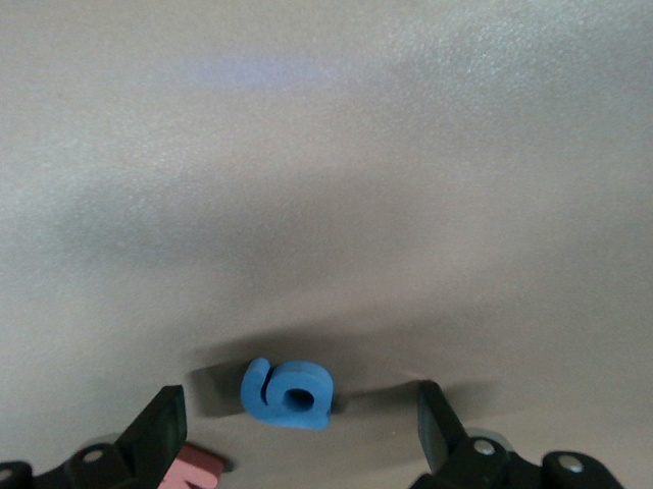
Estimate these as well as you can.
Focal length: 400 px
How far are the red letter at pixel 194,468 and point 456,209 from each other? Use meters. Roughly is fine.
Around 0.14 m.

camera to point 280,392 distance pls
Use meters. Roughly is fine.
Roughly 0.14 m from the viewpoint.

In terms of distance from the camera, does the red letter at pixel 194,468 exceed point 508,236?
yes

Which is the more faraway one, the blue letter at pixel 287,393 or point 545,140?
The blue letter at pixel 287,393 is further.

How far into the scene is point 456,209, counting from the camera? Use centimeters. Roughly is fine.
13 cm.

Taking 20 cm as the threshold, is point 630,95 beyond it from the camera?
no

